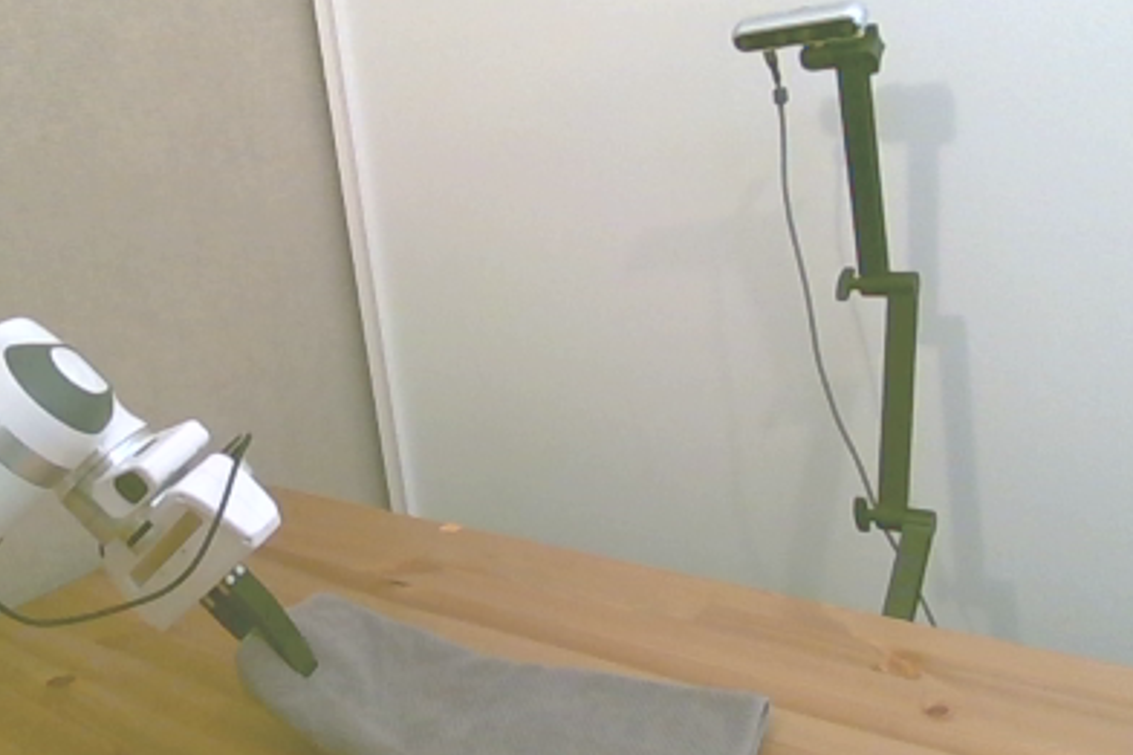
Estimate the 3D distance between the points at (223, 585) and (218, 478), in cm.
10.0
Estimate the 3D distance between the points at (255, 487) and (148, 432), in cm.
10.7
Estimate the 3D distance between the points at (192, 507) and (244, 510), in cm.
4.2
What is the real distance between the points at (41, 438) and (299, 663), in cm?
26.8
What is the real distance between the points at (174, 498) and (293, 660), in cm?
16.2
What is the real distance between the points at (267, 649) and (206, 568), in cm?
8.4
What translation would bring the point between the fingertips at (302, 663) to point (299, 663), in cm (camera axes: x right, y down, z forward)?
-0.1, -0.3, -1.2
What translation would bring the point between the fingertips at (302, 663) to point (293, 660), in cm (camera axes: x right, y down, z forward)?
-0.5, -0.6, -1.4
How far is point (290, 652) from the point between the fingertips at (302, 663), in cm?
1.9
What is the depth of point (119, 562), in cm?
91.5
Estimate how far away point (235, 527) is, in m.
0.807
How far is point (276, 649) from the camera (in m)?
0.877
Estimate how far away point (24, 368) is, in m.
0.759
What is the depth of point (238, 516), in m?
0.808
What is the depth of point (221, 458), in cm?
83.2
